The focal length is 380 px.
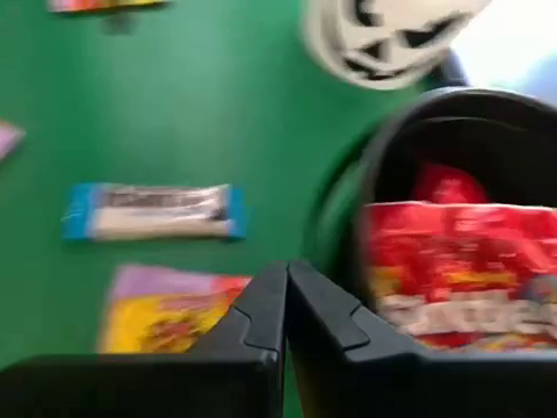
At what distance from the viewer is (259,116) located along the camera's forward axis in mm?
263

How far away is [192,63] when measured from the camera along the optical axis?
266mm

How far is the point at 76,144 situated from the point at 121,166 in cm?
3.0

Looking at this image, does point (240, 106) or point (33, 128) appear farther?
point (240, 106)

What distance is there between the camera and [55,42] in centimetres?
24.0

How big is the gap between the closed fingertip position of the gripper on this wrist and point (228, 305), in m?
0.091

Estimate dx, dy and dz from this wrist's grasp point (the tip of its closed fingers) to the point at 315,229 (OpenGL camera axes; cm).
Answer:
(1.9, 0.6, -12.8)

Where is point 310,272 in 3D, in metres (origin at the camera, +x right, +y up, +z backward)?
(0.008, -0.016, -0.094)

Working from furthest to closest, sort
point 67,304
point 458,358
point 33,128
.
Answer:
1. point 33,128
2. point 67,304
3. point 458,358

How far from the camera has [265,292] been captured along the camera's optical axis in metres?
0.080

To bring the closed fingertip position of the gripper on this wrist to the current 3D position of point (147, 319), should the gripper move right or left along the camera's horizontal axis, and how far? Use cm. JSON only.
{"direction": "left", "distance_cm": 6.6}

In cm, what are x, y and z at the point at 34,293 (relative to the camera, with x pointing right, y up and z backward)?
(-11.9, -4.1, -17.4)

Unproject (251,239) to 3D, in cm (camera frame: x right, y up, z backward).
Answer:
(-1.6, -1.8, -22.1)

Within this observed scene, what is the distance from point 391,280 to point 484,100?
3.65 inches

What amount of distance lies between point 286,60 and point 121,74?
12.4 centimetres

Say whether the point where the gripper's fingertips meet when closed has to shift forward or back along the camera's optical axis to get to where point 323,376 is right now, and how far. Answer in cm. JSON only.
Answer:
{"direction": "back", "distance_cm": 4.0}

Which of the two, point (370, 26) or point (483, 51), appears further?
point (483, 51)

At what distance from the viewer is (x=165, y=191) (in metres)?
0.212

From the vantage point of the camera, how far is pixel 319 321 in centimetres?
7.1

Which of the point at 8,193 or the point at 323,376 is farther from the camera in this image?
the point at 8,193

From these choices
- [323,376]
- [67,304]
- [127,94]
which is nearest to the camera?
[323,376]

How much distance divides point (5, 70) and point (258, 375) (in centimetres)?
26.8

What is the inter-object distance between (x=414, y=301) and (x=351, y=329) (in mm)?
77

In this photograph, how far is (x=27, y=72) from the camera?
8.81 inches

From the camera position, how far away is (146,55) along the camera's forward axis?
25.7cm

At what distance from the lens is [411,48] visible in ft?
0.872

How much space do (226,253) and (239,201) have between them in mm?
34
